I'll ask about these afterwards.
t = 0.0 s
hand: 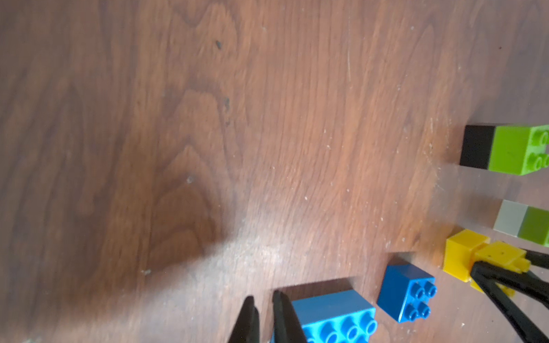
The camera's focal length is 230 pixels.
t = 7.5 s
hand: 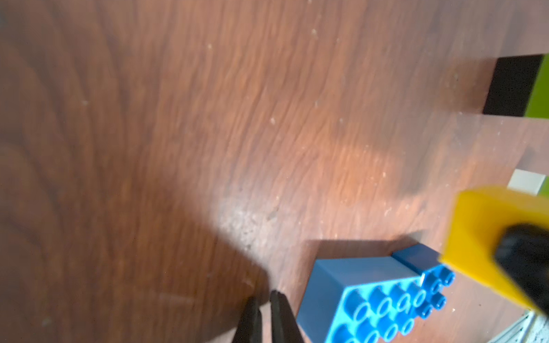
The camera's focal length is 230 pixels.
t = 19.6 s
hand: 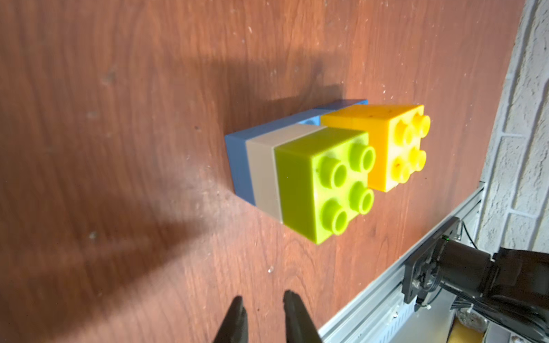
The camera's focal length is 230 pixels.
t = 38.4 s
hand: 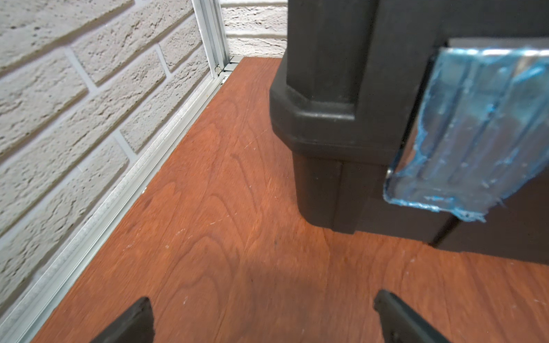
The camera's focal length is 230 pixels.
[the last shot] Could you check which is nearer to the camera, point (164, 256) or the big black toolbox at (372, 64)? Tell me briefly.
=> Looks like the big black toolbox at (372, 64).
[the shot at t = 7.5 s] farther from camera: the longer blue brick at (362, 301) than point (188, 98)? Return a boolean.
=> true
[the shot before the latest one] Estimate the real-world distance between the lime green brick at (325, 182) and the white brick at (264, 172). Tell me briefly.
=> 2.8 cm
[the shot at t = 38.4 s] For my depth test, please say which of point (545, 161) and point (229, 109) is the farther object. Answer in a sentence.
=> Point (229, 109) is more distant.
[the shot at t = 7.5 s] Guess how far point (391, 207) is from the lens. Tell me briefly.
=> 12.6 cm.
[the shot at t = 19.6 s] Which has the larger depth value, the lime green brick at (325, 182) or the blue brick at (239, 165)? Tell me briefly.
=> The blue brick.
